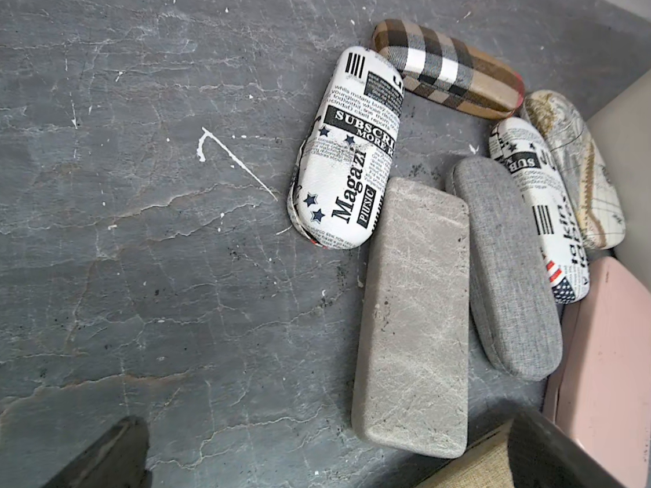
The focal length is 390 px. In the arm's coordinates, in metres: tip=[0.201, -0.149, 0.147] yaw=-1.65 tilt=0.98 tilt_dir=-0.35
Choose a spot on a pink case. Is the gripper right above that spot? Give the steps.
Pink case: at (601, 382)
Spot straight below the gripper: (238, 435)
Offset right in the image ≈ 0.249 m
Offset up in the image ≈ 0.031 m
Image right, in the arm's axes = (cos(yaw), sin(yaw)) = (cos(-1.65), sin(-1.65)) = (-0.079, -0.997)
Image up, in the arm's axes = (-sin(yaw), cos(yaw)) = (0.997, -0.079)
Move = offset right × image right + offset up × image up = 0.249 × (-0.079, -0.997) + 0.031 × (0.997, -0.079) = (0.011, -0.251) m
New position = tip + move = (0.201, -0.149) + (0.011, -0.251) = (0.212, -0.400) m
Distance to move = √(0.011² + (-0.251)²) = 0.251 m
Lined up (within 0.02 m)? 0.251 ≥ 0.02, so no
